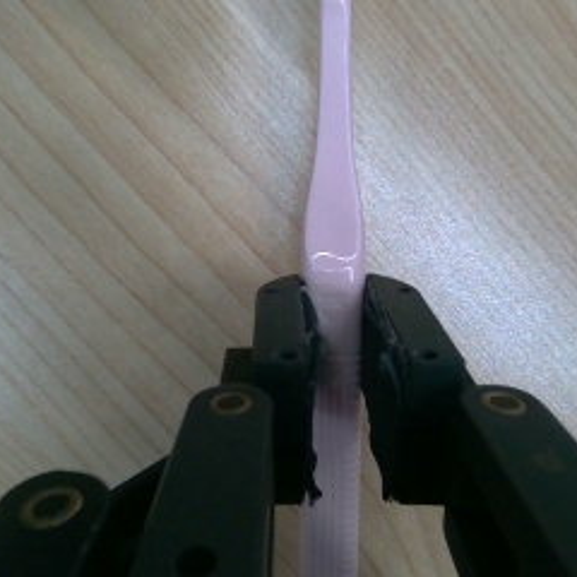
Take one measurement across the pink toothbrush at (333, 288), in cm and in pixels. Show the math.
Real size ~ 1.0 cm
Endpoints: (306, 288), (361, 288)
Size in pixels = 361 - 306 = 55 px
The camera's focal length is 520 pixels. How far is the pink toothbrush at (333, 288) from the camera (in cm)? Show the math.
Distance = focal length * real size / size in pixels = 520 * 1.0 / 55 = 9.5 cm
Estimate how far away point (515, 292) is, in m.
0.125
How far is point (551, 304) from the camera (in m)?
0.125
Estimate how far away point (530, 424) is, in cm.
6.6
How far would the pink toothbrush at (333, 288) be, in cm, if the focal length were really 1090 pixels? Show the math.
Distance = focal length * real size / size in pixels = 1090 * 1.0 / 55 = 19.8 cm
